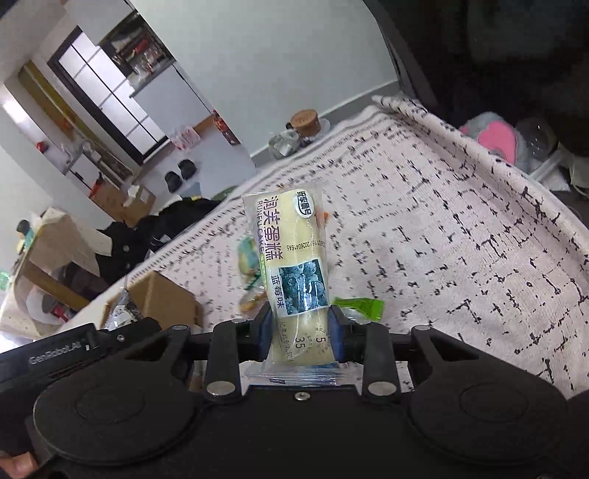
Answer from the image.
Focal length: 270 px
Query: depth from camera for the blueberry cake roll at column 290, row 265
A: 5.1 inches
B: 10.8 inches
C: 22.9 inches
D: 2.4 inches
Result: A: 5.1 inches
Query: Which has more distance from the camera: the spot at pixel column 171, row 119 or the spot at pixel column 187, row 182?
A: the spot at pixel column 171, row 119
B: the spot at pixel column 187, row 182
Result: A: the spot at pixel column 171, row 119
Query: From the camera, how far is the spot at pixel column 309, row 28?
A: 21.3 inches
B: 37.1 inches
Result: B: 37.1 inches
